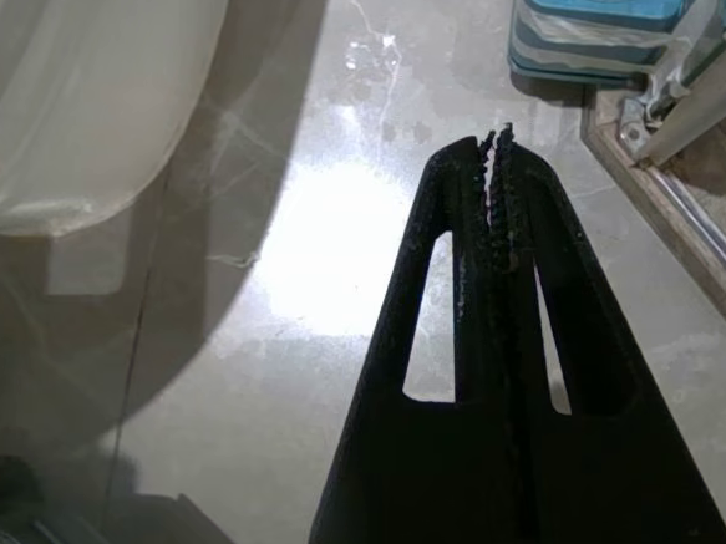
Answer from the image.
The z-distance from the camera to pixel (x=203, y=123) is 670 mm.
Pixel (x=203, y=123) lies at a distance from pixel (x=252, y=230) of about 99 mm.
From the lens, pixel (x=234, y=293) is about 661 mm away.
The z-distance from the camera to pixel (x=110, y=85) is 536 mm.
